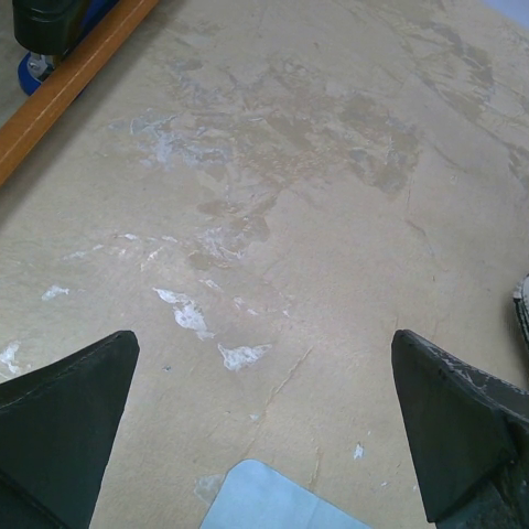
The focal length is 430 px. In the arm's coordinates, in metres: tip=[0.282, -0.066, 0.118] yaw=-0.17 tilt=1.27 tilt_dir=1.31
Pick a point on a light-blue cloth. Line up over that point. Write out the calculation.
Light-blue cloth: at (257, 498)
Where the gripper would land: (218, 386)
Offset right in the picture ≈ 0.024 m
Offset up in the picture ≈ -0.057 m
Picture right, in the arm's axes = (cos(yaw), sin(yaw)) = (cos(-0.17), sin(-0.17)) = (0.986, -0.169)
Picture up, in the arm's axes = (-sin(yaw), cos(yaw)) = (0.169, 0.986)
Move = offset right * picture right + offset up * picture up = 0.024 * (0.986, -0.169) + (-0.057) * (0.169, 0.986) = (0.014, -0.060) m
Target = tip + move = (0.282, -0.066) + (0.014, -0.060) = (0.296, -0.126) m
Length of the move = sqrt(0.014^2 + (-0.060)^2) = 0.062 m
Lined up to begin with (within 0.02 m)? 0.062 >= 0.02, so no
